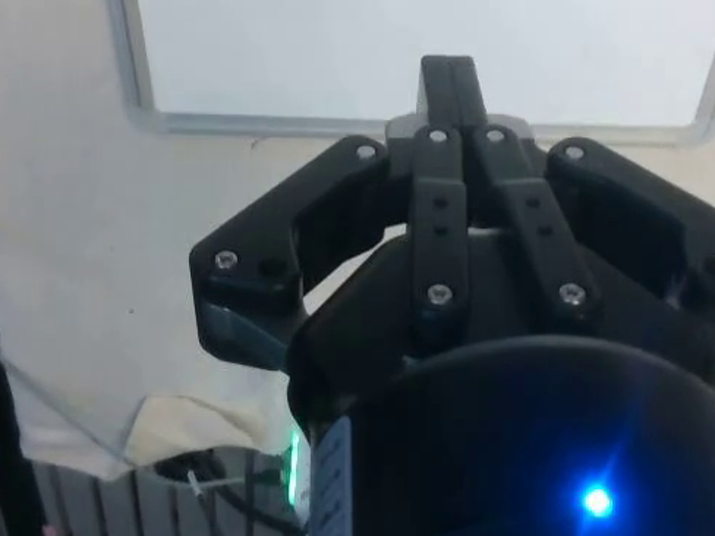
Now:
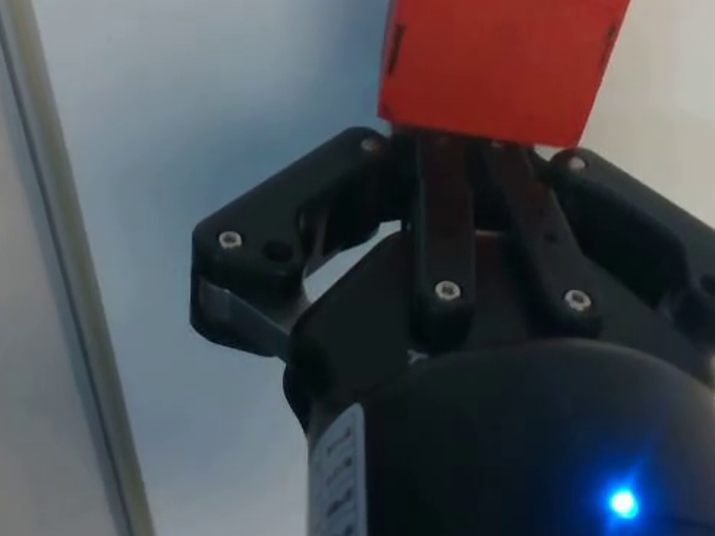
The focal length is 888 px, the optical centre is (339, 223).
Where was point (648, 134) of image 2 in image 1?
out of view
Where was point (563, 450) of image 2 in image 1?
on the gripper
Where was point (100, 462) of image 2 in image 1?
[111, 28]
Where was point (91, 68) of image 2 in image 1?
out of view
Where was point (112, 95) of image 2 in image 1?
out of view
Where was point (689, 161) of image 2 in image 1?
out of view
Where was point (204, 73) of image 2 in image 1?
out of view
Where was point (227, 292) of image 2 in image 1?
moved
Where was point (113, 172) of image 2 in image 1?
out of view
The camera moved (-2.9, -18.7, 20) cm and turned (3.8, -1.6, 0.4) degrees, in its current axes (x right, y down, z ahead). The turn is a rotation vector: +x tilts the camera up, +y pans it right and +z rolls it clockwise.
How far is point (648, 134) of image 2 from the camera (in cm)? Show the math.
In image 1: out of view, so can't triangulate
Depth by eye: about 26.4 cm
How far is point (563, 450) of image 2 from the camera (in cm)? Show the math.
In image 1: it moves with the camera, so can't triangulate
Depth by eye: about 10.9 cm
